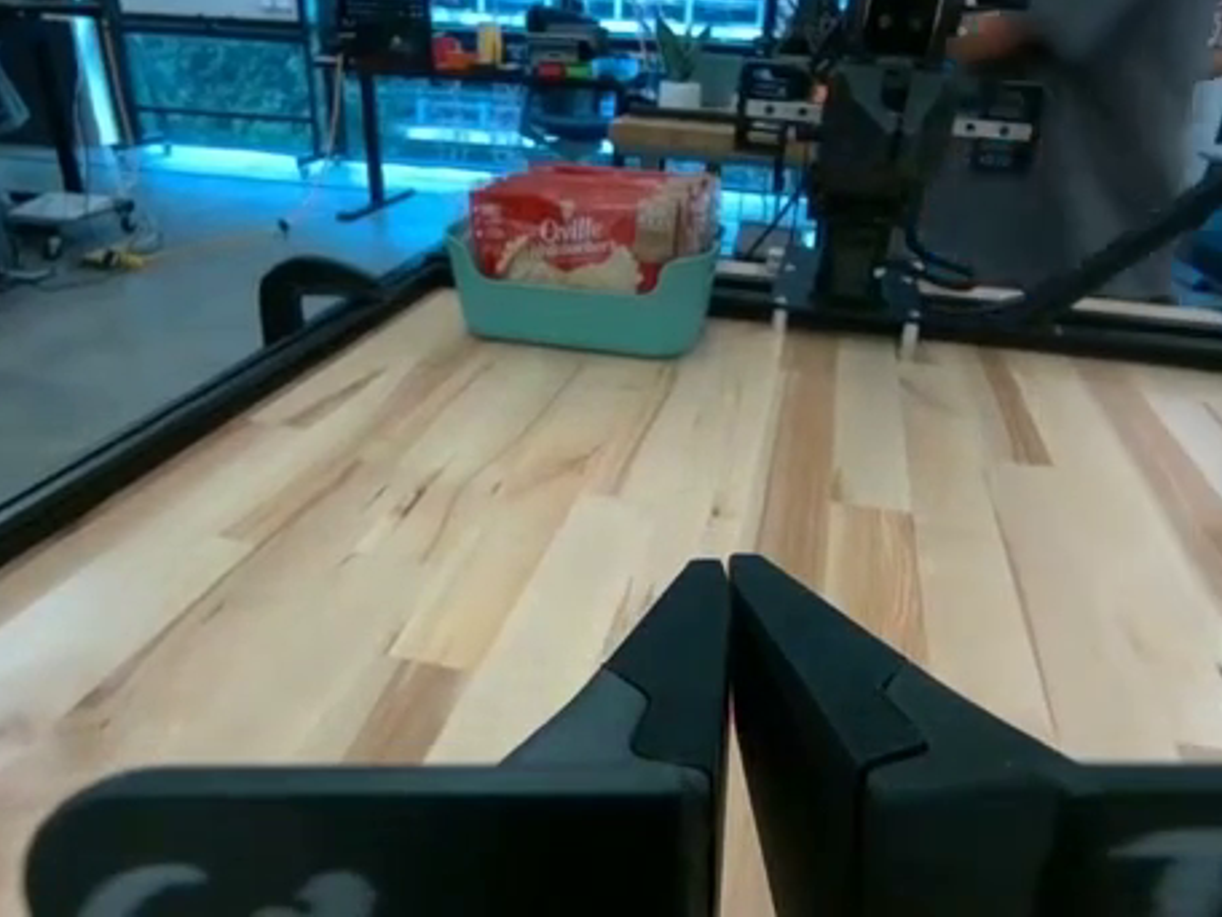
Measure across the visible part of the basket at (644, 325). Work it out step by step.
Actual size ≈ 18.8 cm
Opposite edges: (457, 279), (707, 308)
Apparent size = √((707 - 457)² + (308 - 279)²) = 252 px
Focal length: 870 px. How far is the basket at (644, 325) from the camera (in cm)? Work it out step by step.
Depth = focal length · actual size / apparent size = 870 · 18.8 / 252 = 64.9 cm
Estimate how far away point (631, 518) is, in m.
0.449
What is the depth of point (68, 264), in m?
3.774
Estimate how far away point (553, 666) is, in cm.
34.4
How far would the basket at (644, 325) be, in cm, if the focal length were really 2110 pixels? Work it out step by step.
Depth = focal length · actual size / apparent size = 2110 · 18.8 / 252 = 157.4 cm
